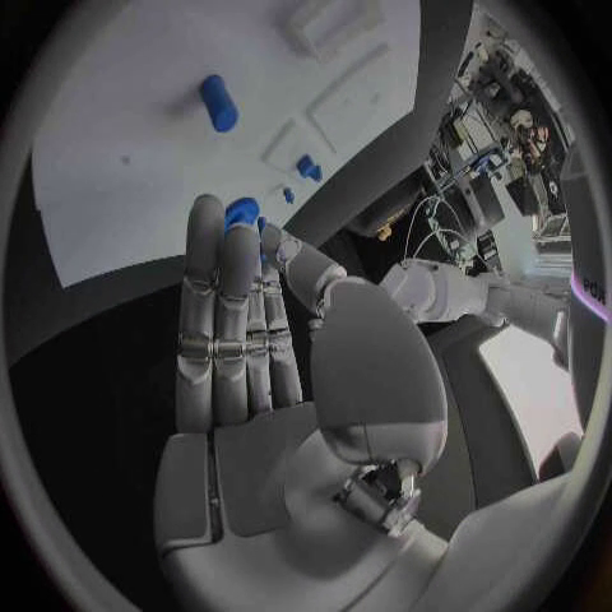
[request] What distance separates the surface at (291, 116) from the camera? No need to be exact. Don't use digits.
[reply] one hundred thirty-five millimetres
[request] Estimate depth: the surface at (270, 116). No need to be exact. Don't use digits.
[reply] one hundred twenty-five millimetres
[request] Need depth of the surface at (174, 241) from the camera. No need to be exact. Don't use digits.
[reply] one hundred eighty-five millimetres
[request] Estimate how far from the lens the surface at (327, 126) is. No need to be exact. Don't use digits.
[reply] one hundred sixty-nine millimetres
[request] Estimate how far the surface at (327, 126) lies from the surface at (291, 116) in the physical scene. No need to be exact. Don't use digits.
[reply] fifty-nine millimetres
